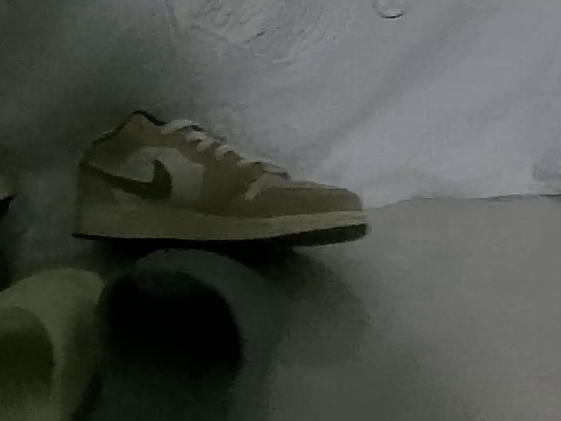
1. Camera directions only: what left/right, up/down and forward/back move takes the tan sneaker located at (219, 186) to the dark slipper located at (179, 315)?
0.016 m to the left, 0.089 m down, 0.081 m back
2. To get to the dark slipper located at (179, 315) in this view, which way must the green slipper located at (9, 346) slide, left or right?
right
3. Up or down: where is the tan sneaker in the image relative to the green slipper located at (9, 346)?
up
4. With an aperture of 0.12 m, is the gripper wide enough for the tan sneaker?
yep
